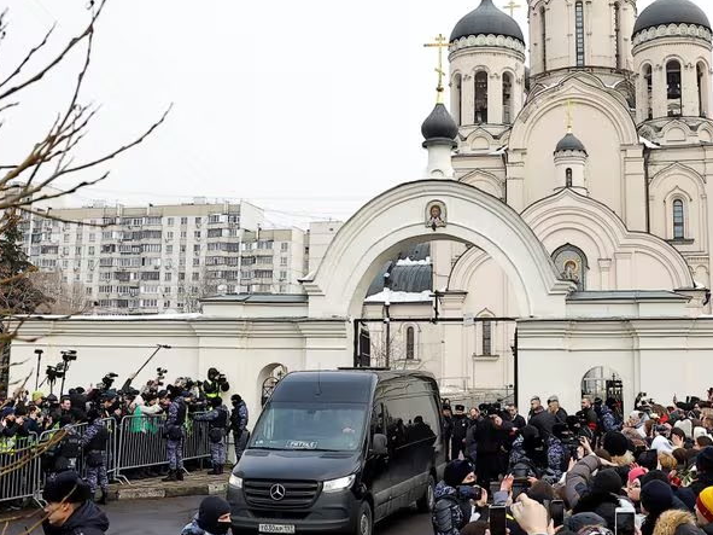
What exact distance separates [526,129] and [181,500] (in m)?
26.4

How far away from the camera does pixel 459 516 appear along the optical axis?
775cm

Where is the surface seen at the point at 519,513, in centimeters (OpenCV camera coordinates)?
(71, 107, 389)

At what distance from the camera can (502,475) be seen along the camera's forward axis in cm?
1493

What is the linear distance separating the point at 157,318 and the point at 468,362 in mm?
15772

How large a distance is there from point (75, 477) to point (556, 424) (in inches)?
401

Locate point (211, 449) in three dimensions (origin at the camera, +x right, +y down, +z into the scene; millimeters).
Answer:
(-2783, 3546, 17948)

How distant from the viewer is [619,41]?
136ft

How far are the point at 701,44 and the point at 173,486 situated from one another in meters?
33.0

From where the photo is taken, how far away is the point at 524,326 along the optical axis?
21.5m

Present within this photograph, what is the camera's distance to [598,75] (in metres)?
40.7

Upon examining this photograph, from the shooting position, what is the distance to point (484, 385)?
36426 mm

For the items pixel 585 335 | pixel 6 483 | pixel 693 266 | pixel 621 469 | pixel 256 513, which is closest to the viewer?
pixel 621 469

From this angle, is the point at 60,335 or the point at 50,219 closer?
the point at 50,219

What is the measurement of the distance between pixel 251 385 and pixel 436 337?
60.2ft

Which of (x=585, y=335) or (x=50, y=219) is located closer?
(x=50, y=219)

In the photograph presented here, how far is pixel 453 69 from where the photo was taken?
148ft

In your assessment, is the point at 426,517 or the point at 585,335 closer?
the point at 426,517

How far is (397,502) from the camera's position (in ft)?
42.1

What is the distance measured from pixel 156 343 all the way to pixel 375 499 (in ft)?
44.8

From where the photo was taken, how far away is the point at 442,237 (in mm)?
22447

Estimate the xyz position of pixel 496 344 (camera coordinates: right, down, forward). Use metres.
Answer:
(5.76, 3.16, 36.50)

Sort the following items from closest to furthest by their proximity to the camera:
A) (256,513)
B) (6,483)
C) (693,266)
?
(256,513) → (6,483) → (693,266)
